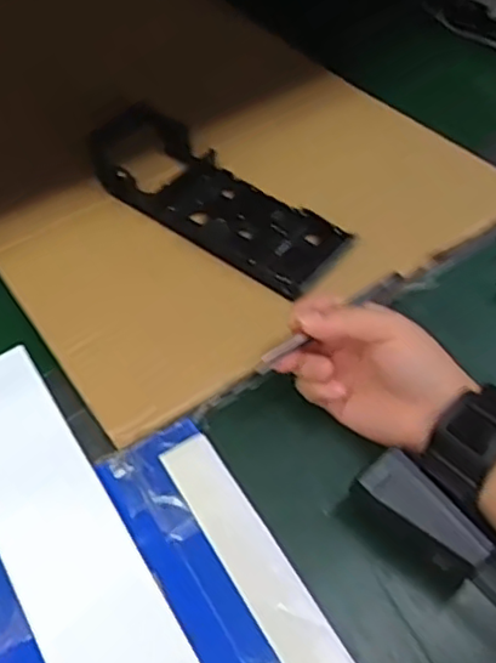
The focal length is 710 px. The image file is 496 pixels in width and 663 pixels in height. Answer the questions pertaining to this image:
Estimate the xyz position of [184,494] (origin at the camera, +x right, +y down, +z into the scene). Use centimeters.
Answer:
(-3.8, 9.4, 42.9)

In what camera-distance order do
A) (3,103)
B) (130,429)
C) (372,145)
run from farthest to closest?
(372,145)
(3,103)
(130,429)

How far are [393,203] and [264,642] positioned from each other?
442mm

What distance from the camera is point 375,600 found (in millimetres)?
415

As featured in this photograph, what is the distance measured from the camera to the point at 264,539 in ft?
1.38

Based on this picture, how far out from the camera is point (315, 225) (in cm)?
55.5

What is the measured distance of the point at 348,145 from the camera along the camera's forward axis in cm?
70.4

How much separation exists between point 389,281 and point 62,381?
229 mm

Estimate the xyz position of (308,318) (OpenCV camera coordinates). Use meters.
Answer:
(0.035, -0.009, 0.433)

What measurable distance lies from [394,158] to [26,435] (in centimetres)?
43.1

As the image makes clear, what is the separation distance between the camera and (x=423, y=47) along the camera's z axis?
2.625ft

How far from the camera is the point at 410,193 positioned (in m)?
0.68

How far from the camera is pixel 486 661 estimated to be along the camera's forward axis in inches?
16.13

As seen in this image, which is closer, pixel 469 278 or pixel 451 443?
pixel 451 443

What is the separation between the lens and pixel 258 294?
1.690 feet

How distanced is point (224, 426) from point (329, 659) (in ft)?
0.45

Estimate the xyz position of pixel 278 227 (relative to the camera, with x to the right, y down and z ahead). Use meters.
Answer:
(0.023, -0.081, 0.551)

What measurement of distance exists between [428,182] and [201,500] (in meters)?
0.39

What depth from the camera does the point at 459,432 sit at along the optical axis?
408 mm

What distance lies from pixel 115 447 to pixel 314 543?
12.7cm

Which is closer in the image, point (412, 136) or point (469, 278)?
point (469, 278)

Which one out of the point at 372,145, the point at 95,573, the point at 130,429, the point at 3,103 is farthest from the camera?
the point at 372,145

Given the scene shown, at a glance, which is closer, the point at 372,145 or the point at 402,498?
the point at 402,498
